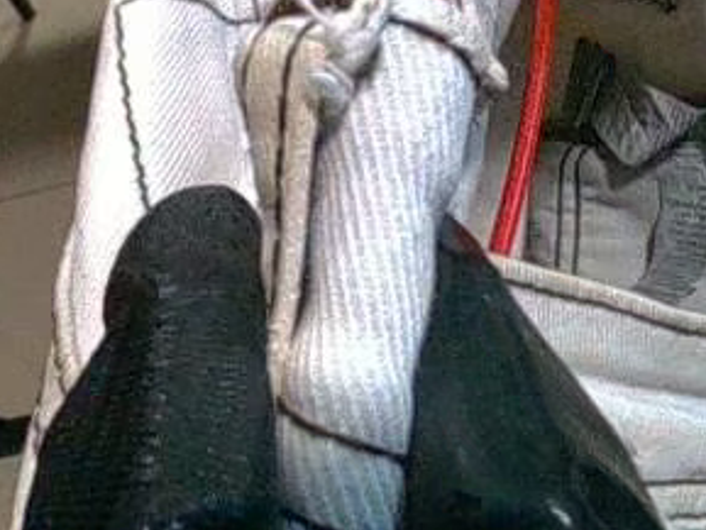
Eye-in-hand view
How far are the point at 480,330 and the point at 247,89 from each other, in mm? Leave out the unit.
26

camera to the point at 480,330 distance pls
I need it in mm. Leave out the unit.
69

What is the distance between the camera and the point at 313,142, in mm? Leave out the unit.
66

Find out if the point at 247,89 is farther than 30 mm from the camera
Reply YES or NO.
YES

Depth reading at the point at 311,103, in mm? Leave out the unit.
67

Judging from the image, how far is the point at 125,247 from the point at 181,123, in mm? Leave out the unit.
38

How far is the point at 311,103 located from the point at 401,350, in mm? Leave out the unit.
17

What's the distance from my viewpoint to the point at 181,123, in mm? Leave out the unit.
113

